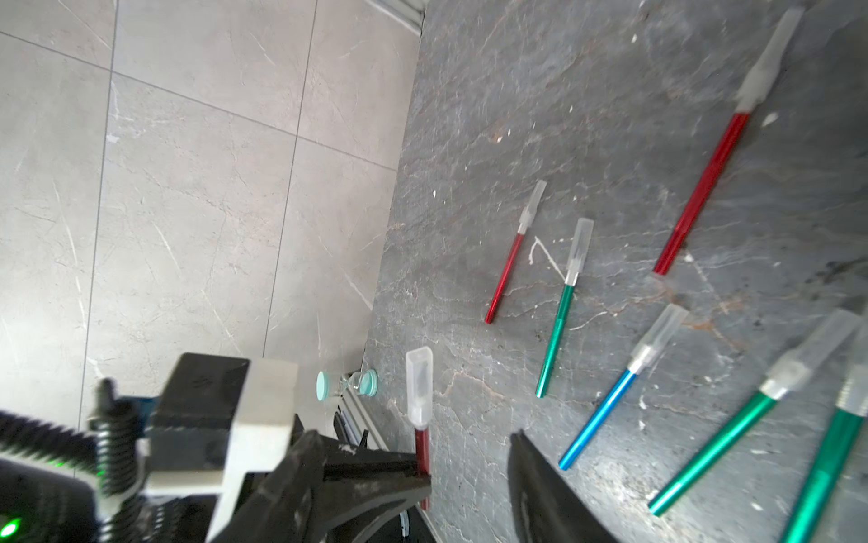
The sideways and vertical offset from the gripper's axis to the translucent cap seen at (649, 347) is 14.7 centimeters to the right and 4.0 centimeters down.
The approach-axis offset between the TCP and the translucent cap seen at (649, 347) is 9.2 centimeters.
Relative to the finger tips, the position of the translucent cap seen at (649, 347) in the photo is higher.
